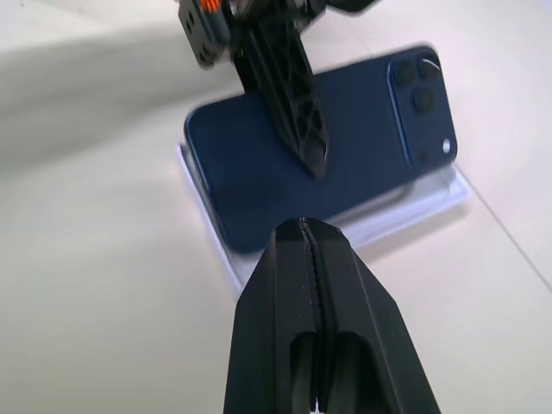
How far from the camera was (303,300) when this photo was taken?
0.063 m

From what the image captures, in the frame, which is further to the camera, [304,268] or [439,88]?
[439,88]

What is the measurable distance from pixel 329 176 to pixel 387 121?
5.0 centimetres

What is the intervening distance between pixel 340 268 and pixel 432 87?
0.587 ft

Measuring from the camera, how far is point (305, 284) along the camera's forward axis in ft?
0.217

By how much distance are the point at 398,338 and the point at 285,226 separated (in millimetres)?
38

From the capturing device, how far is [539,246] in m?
0.223

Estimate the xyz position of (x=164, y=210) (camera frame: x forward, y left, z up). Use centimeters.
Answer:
(17.8, 5.6, -0.2)

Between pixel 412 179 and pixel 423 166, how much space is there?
11 millimetres

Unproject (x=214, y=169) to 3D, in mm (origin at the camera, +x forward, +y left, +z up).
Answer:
(164, 28, 18)

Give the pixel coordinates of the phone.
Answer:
(345, 147)

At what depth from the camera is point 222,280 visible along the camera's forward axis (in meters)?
0.165

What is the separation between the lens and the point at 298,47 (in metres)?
0.158

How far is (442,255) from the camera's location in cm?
20.1

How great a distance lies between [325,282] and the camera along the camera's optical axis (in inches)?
2.57

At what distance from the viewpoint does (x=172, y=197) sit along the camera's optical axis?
0.598 ft

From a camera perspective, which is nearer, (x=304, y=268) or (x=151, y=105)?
(x=304, y=268)
